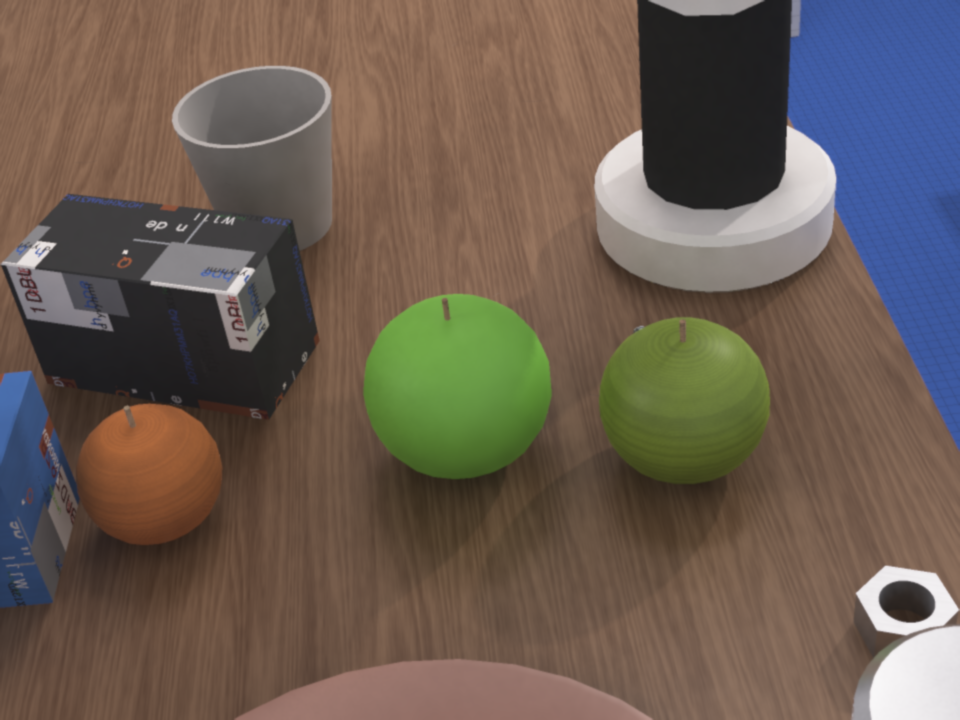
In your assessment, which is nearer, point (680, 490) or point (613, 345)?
point (680, 490)

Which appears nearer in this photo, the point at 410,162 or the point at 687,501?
the point at 687,501

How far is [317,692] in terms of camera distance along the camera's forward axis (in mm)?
532

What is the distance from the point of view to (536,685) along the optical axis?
0.524 meters

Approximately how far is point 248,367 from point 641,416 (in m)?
0.189

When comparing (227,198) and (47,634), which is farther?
(227,198)

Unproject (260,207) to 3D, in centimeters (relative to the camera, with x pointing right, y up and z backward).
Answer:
(-11.5, 8.0, -75.2)

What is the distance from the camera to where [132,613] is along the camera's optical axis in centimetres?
59.2

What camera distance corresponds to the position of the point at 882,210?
226.5cm

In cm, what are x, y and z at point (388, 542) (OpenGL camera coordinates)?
(-3.9, -7.8, -60.8)

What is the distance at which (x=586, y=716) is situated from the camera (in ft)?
1.682

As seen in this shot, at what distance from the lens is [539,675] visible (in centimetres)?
52.7

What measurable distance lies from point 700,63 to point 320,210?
228mm

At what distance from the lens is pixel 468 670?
53.2 centimetres

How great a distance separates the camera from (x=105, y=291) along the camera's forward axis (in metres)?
0.654

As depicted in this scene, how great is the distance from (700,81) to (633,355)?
15.3cm

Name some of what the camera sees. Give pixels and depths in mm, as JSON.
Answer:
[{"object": "box", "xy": [165, 303], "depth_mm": 646}, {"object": "cup", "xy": [270, 165], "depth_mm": 732}]

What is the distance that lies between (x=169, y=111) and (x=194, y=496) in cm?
39.5
